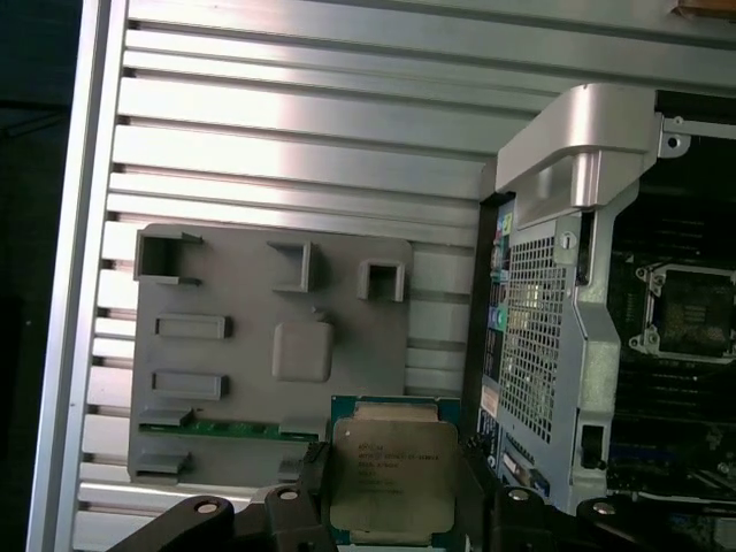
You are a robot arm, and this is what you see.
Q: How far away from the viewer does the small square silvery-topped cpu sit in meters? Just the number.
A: 0.153
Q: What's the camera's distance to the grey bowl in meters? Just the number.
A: Not in view
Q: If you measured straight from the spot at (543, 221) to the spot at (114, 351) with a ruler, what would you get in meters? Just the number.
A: 0.340
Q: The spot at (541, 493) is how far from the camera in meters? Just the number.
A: 0.235
